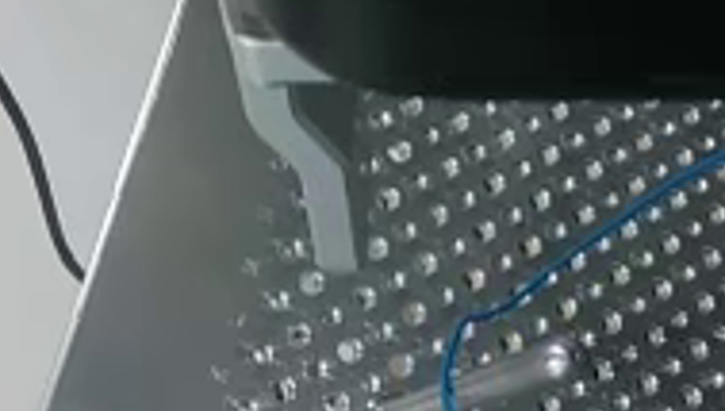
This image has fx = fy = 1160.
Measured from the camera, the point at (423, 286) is 0.438m away.
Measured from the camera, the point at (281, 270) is 0.425m away.
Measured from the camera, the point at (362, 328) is 0.427m away.
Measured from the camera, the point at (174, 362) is 0.407m away.
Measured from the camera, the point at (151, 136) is 0.426m away.
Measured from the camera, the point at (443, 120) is 0.458m away.
